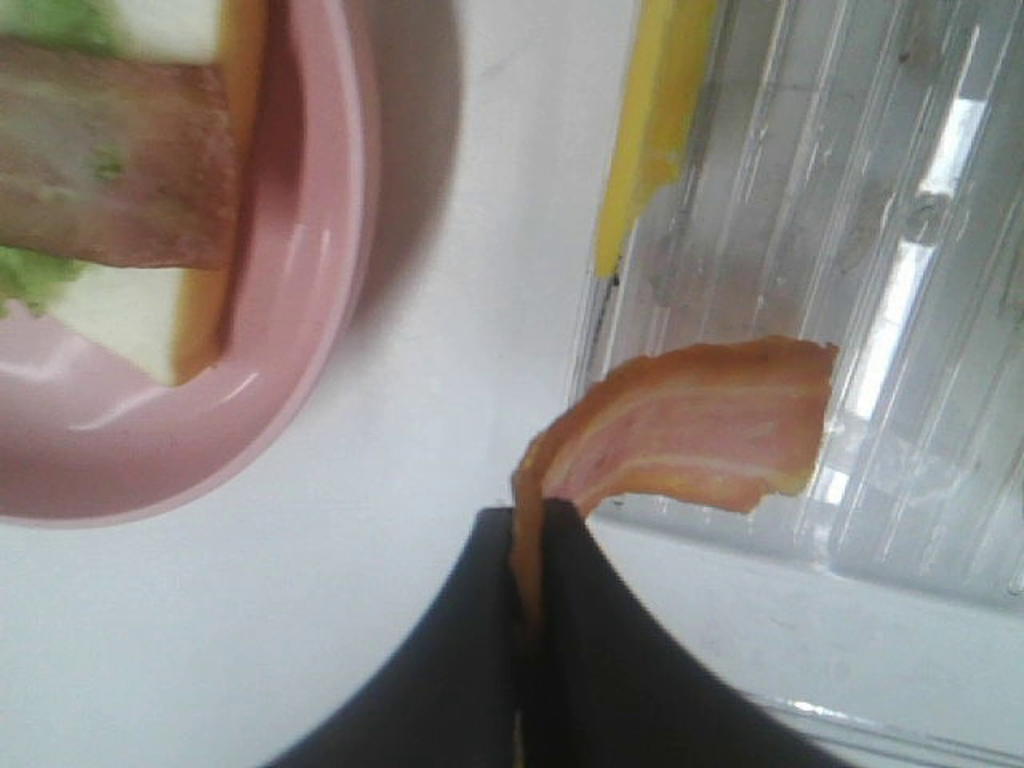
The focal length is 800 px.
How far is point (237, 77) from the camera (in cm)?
16.0
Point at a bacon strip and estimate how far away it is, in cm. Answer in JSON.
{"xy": [119, 159], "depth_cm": 16.1}
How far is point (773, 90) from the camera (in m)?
0.165
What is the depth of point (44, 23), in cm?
15.6
